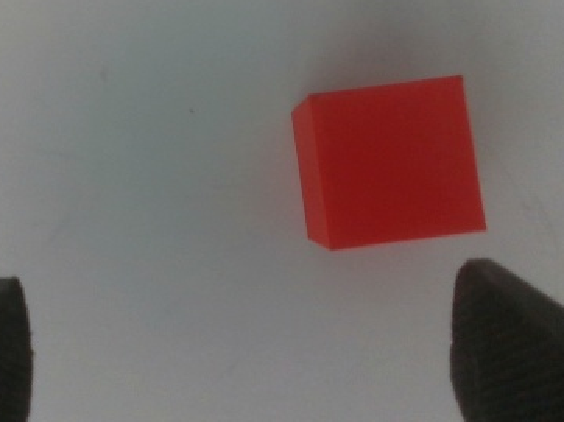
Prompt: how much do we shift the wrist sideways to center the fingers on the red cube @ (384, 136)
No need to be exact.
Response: 5 centimeters right

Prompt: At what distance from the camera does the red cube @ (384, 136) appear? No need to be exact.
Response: about 22 centimeters

